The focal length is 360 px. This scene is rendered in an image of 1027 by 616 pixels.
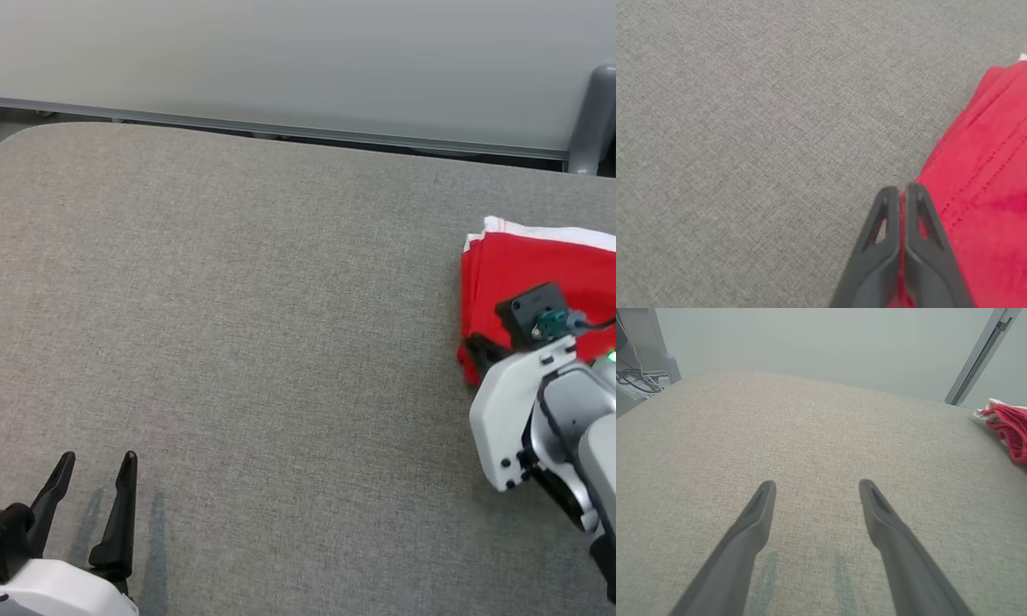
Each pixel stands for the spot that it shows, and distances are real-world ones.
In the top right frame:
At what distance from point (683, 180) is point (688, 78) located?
63 mm

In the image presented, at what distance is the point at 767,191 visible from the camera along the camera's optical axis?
0.162m

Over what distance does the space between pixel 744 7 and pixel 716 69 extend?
5.4 cm

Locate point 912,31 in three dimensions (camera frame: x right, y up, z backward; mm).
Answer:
(53, 72, -205)

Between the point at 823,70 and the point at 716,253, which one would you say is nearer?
the point at 716,253

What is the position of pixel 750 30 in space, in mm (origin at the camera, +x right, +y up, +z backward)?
(-40, 72, -223)

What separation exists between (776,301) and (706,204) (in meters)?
0.053

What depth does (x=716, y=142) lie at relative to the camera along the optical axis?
0.181 meters

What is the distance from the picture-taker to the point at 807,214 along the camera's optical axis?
152 millimetres

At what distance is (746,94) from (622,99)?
65 mm

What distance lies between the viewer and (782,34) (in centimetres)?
21.6

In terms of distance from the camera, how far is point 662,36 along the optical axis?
23.3 centimetres

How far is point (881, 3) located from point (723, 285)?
0.180 meters

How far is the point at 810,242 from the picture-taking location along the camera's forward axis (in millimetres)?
146

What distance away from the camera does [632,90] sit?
8.27 inches

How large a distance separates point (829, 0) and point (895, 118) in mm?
104

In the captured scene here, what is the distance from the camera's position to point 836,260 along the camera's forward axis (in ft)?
0.458

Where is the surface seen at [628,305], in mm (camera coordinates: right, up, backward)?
(-72, -57, -149)

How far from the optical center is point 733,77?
0.202m

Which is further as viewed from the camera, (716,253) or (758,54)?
(758,54)
